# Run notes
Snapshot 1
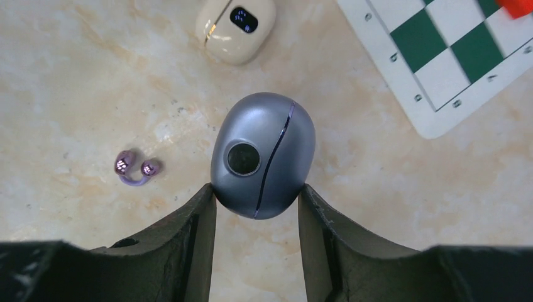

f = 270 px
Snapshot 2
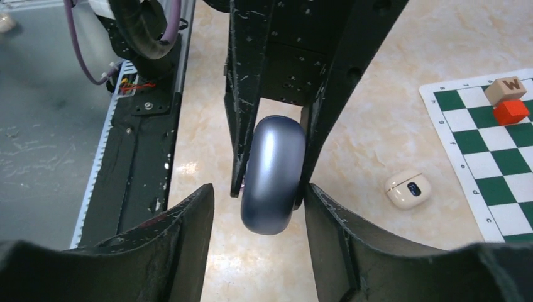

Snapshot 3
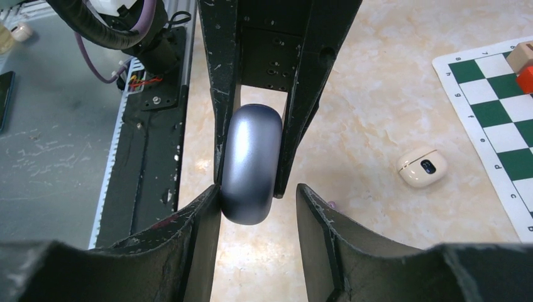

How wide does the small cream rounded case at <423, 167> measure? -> Maybe 54 mm.
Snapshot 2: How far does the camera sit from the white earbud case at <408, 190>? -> Roughly 341 mm.
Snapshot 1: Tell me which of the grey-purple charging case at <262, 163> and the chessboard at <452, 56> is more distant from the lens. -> Farther: the chessboard
